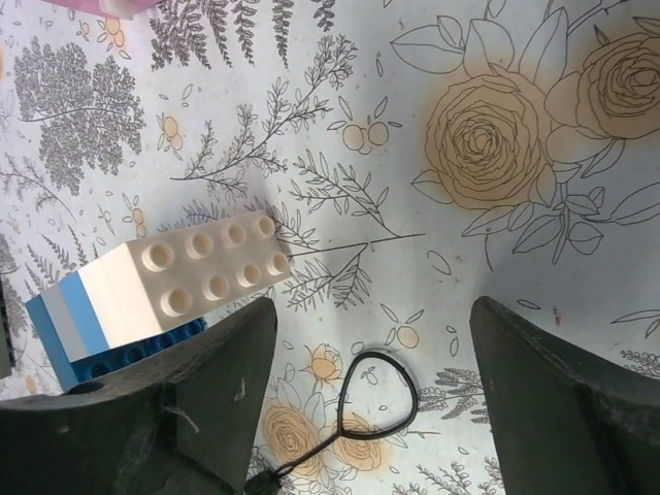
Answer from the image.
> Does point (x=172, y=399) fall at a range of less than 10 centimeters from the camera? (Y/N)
Y
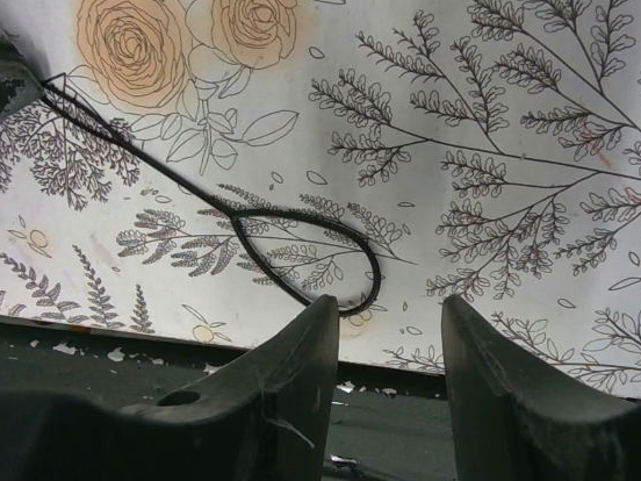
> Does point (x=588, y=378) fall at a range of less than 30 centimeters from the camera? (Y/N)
Y
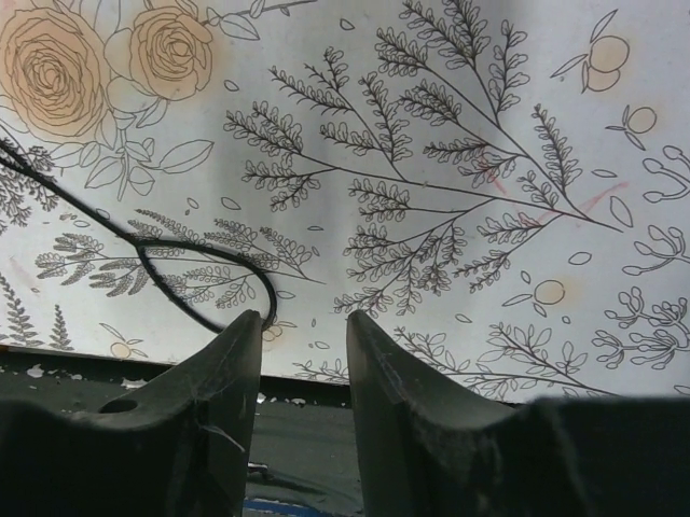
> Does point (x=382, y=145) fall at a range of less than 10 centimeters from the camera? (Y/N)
N
